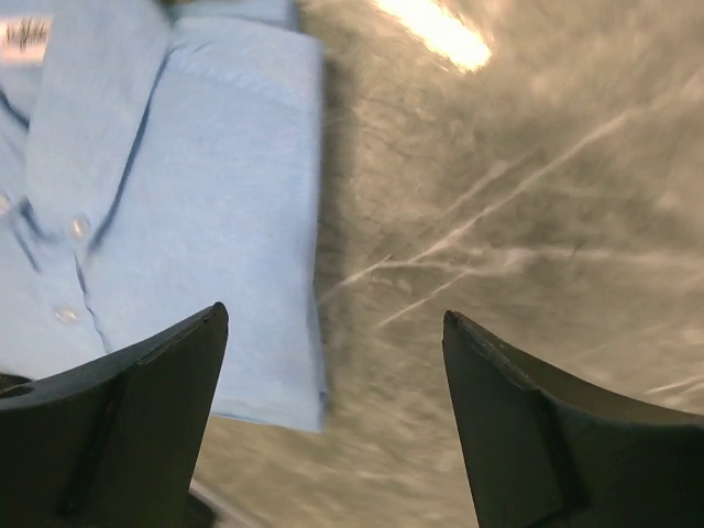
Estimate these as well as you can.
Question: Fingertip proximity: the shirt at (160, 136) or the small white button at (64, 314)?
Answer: The shirt

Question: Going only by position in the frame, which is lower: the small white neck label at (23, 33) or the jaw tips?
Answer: The jaw tips

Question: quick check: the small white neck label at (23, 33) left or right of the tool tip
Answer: Left

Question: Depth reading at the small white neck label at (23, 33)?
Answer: 190 millimeters

